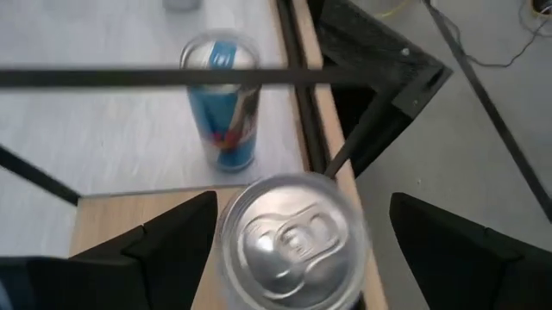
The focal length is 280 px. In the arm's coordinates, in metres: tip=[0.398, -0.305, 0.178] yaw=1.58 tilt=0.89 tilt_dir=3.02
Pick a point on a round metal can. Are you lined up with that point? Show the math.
Round metal can: at (291, 233)
Where the gripper would land, going straight down: (303, 206)
Error right in the image ≈ -0.004 m
Error up in the image ≈ -0.010 m
Image right, in the arm's axes = (cos(yaw), sin(yaw)) = (cos(1.58), sin(1.58)) = (-0.009, 1.000)
Image up, in the arm's axes = (-sin(yaw), cos(yaw)) = (-1.000, -0.009)
Move = error right * image right + error up * image up = -0.004 * (-0.009, 1.000) + (-0.010) * (-1.000, -0.009) = (0.010, -0.004) m
Target = tip + move = (0.398, -0.305) + (0.010, -0.004) = (0.408, -0.309) m
Length of the move = sqrt(0.010^2 + (-0.004)^2) = 0.011 m
Lined up (within 0.02 m)? 0.011 < 0.02, so yes
